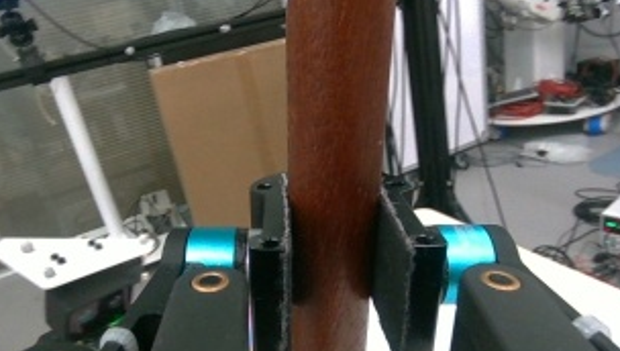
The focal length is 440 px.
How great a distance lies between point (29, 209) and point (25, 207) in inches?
0.86

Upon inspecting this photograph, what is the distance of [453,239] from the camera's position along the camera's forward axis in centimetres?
8.7

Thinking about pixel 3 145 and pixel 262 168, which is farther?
pixel 3 145

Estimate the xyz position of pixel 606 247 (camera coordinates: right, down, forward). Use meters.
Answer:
(1.052, 0.260, 1.630)

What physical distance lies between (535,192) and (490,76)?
1.008 meters

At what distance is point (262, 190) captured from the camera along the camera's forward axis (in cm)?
10.6

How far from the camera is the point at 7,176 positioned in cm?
213.5

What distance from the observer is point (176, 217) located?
223.2cm

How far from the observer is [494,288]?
6.8cm

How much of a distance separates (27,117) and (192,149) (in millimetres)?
993

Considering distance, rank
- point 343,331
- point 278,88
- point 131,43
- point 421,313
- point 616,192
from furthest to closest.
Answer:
point 616,192
point 278,88
point 131,43
point 343,331
point 421,313

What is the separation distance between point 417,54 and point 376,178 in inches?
53.41

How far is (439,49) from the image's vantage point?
1.366 m

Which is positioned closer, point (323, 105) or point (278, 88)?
point (323, 105)

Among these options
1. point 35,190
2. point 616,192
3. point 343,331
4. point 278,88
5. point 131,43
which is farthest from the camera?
point 35,190

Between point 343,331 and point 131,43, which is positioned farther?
point 131,43

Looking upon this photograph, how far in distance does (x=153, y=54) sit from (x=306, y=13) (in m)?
1.097

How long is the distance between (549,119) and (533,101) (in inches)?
9.32

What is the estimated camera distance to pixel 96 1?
7.121 feet

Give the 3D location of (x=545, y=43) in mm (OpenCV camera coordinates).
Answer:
(1397, -781, 2758)

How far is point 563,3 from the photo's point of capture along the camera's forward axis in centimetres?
260.0

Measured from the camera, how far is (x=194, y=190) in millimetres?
1845

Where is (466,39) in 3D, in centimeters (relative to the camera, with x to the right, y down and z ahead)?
(81.2, -70.9, 240.6)
